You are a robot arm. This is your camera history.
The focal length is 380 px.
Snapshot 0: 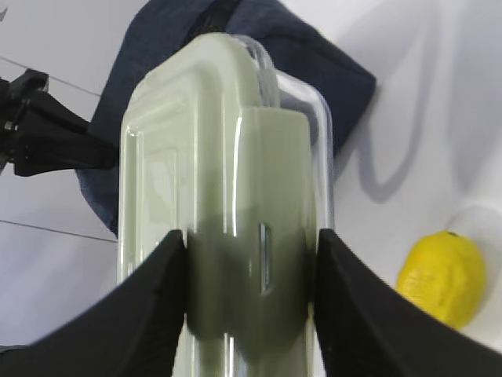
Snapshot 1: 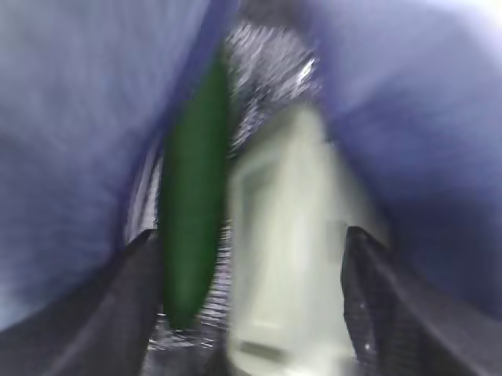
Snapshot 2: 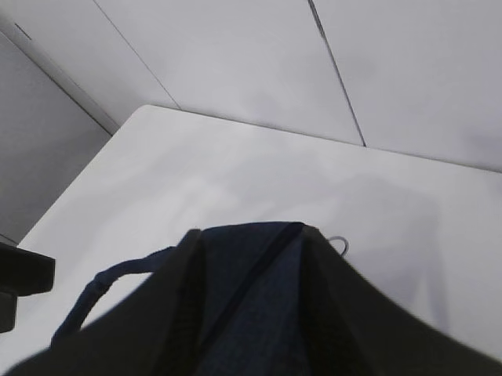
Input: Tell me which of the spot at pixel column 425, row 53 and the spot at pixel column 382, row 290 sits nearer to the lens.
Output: The spot at pixel column 425, row 53 is closer.
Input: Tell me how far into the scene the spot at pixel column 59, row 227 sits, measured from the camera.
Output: Depth: 68.3 cm.
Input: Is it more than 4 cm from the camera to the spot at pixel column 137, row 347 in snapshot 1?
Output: yes
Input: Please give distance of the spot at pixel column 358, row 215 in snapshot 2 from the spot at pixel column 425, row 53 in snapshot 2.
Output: Straight line: 18.2 cm.
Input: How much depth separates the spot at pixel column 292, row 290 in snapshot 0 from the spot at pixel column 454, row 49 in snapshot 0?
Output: Roughly 21.6 cm.
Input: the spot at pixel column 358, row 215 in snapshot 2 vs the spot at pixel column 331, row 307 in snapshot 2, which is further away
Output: The spot at pixel column 358, row 215 in snapshot 2, I'd say.
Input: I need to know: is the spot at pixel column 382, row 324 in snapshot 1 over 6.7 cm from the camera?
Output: yes
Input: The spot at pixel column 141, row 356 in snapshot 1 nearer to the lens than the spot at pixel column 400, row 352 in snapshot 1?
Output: no
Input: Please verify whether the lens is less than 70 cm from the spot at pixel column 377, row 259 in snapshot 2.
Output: yes
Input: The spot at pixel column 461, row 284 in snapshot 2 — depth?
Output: It's roughly 33.7 cm from the lens.
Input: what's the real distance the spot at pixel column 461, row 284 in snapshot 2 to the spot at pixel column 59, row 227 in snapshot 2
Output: 62.5 cm or so.
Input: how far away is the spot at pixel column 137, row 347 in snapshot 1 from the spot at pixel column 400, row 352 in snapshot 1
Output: They're about 6.2 cm apart.
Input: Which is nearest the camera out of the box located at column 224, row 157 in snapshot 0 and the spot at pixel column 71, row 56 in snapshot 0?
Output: The box located at column 224, row 157 in snapshot 0 is closer.
